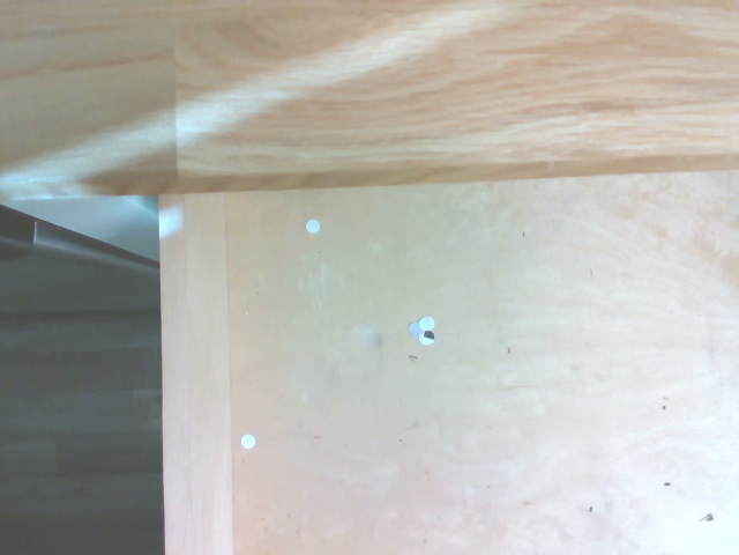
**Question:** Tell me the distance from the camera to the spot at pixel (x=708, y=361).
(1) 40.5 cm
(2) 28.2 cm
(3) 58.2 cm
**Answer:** (1)

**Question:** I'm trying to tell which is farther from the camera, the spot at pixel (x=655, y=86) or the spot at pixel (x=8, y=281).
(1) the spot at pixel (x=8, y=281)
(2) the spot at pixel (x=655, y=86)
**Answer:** (1)

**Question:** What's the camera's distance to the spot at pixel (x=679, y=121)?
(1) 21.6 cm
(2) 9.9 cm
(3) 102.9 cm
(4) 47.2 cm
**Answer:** (1)

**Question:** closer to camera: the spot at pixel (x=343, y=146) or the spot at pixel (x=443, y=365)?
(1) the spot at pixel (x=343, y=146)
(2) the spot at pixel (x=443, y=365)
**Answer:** (1)

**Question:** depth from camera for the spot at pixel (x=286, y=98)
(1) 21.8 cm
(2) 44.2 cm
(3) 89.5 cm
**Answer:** (1)

